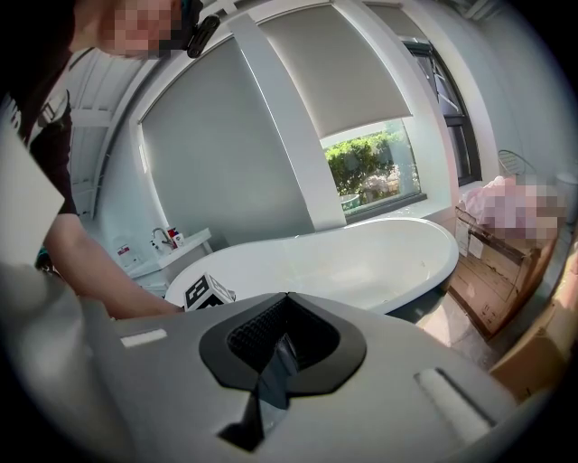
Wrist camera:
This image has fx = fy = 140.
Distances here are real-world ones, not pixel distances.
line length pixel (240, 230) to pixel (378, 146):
138 centimeters.
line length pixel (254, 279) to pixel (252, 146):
96 centimeters.
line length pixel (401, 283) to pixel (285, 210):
90 centimeters.
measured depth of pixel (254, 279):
87 centimeters.
